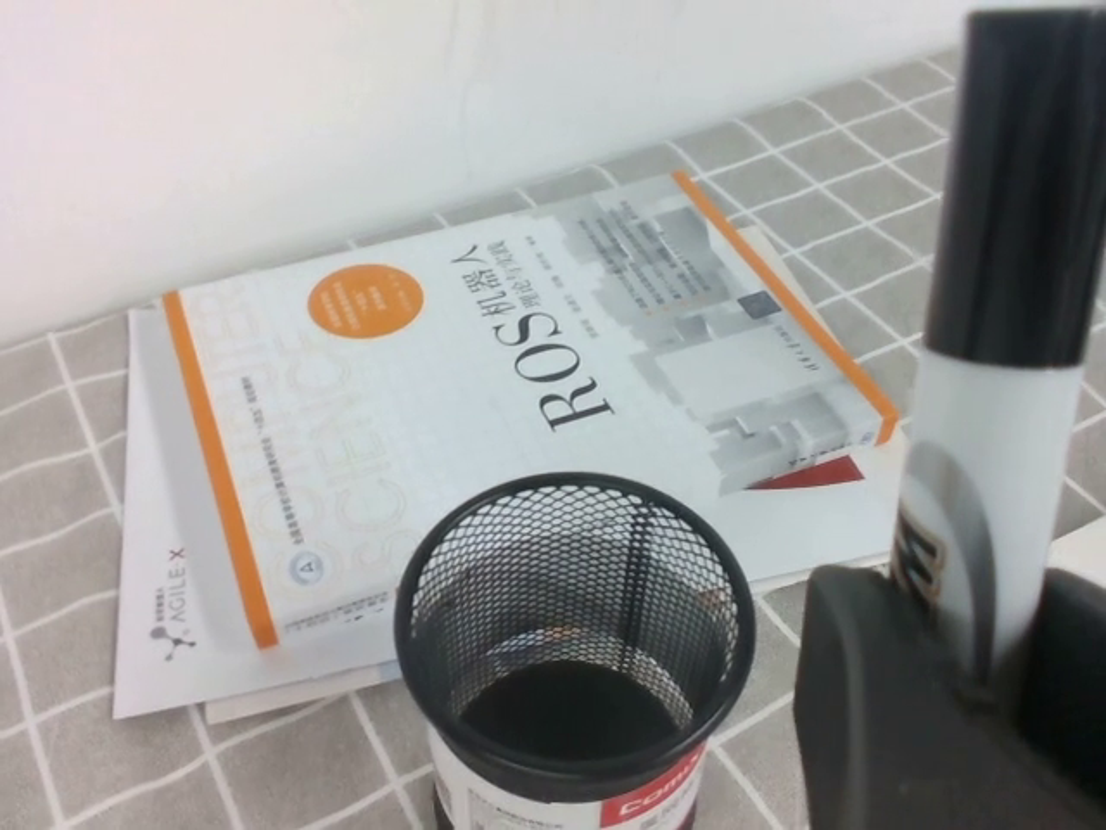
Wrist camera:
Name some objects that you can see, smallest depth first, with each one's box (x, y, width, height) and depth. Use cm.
1. black mesh pen holder: [396, 474, 359, 328]; 34.1 cm
2. white ROS book: [114, 310, 790, 409]; 37.4 cm
3. white ROS book: [164, 175, 733, 473]; 44.0 cm

